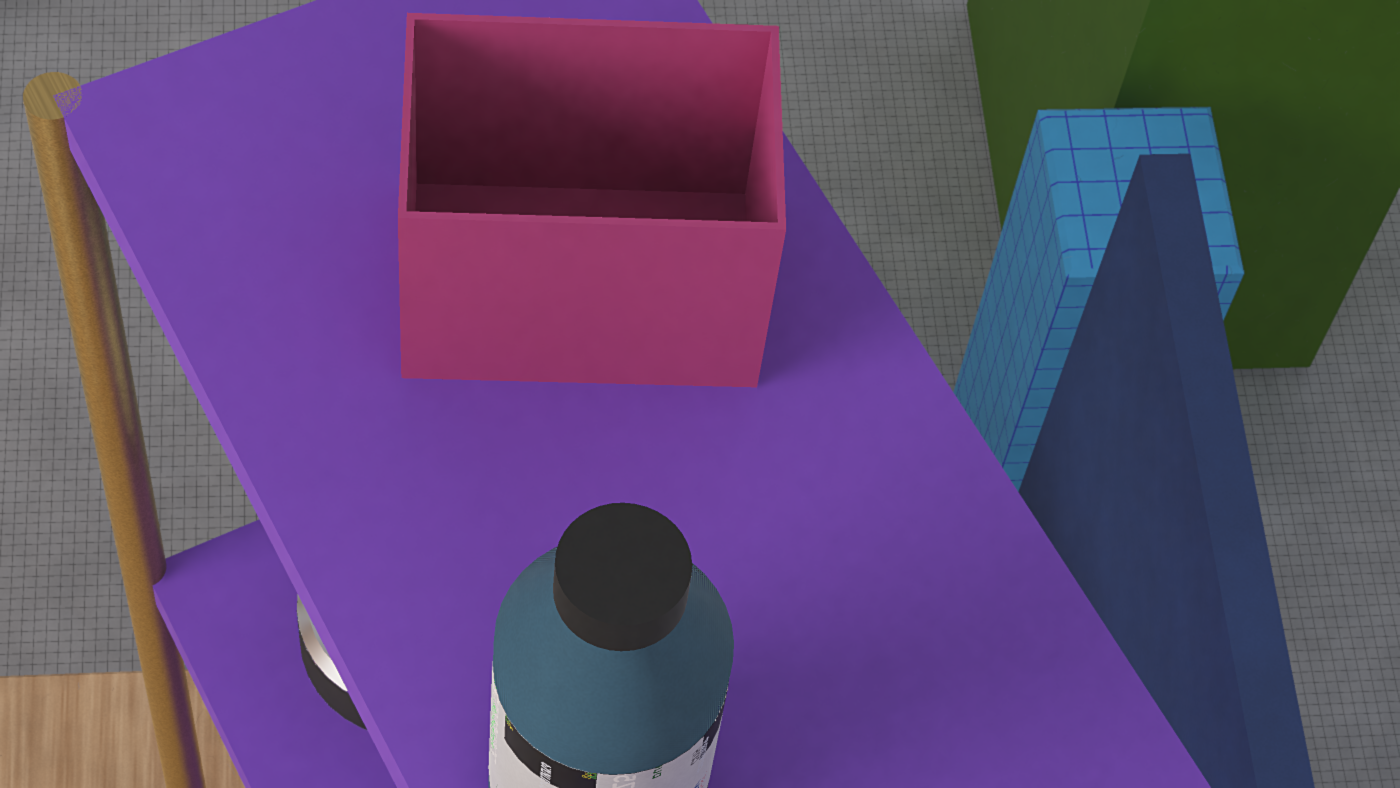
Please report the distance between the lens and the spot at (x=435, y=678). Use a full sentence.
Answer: The distance between the camera and the spot at (x=435, y=678) comes out to 756 mm.
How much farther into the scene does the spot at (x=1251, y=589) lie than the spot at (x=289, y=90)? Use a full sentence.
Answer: The depth of the spot at (x=1251, y=589) minus the depth of the spot at (x=289, y=90) comes out to 178 mm.
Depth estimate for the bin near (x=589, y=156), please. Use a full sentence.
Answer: Along the camera's viewing axis, the bin near (x=589, y=156) is 820 mm out.
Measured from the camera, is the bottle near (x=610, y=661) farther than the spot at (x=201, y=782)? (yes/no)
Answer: No.
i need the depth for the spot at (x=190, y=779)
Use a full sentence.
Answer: Seen from the camera, the spot at (x=190, y=779) lies at a depth of 1256 mm.
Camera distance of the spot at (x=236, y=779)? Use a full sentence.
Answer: The camera depth at the spot at (x=236, y=779) is 1395 mm.
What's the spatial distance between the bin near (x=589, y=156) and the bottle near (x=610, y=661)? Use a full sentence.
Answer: In the real scene, the bin near (x=589, y=156) and the bottle near (x=610, y=661) are separated by 220 mm, point to point.
